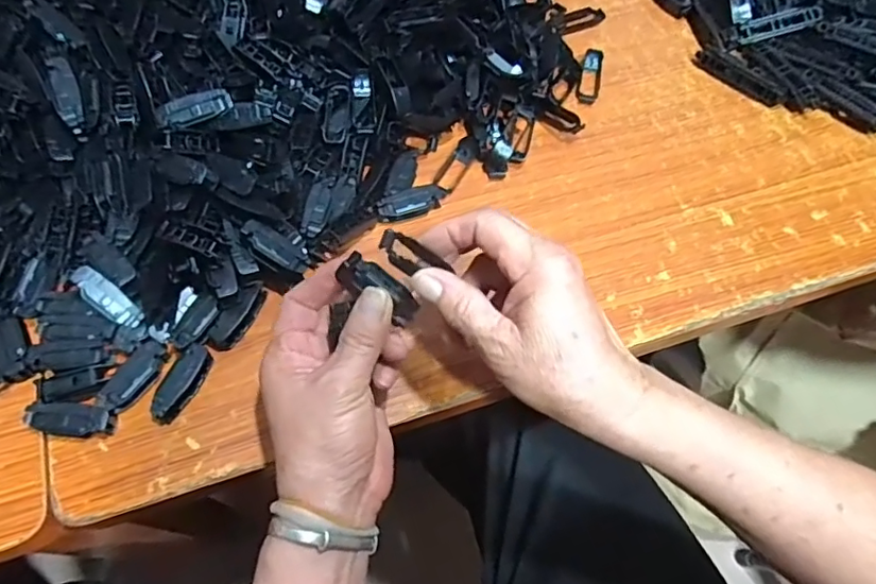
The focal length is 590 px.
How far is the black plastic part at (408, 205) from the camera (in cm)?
44.4
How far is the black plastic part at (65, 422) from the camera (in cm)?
36.2
